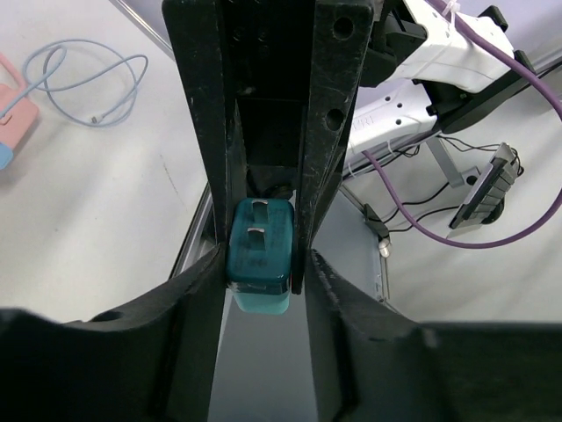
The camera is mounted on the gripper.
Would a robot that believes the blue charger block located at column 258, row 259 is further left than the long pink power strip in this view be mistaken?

yes

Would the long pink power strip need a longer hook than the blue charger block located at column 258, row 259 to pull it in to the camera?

yes

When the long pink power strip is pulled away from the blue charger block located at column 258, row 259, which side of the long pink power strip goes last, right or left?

right

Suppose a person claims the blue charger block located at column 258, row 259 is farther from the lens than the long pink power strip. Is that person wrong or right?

wrong

